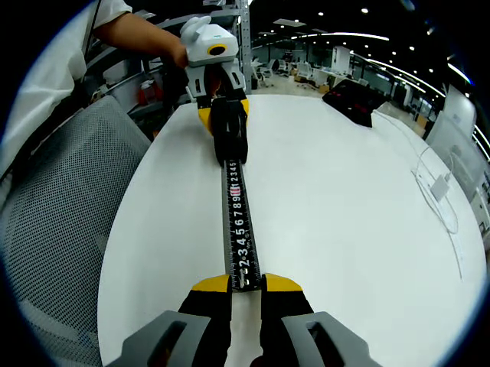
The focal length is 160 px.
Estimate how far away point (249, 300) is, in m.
0.110
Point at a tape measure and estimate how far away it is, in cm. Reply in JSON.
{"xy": [243, 271], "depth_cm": 11.5}
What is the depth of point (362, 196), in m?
0.182
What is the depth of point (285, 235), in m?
0.151
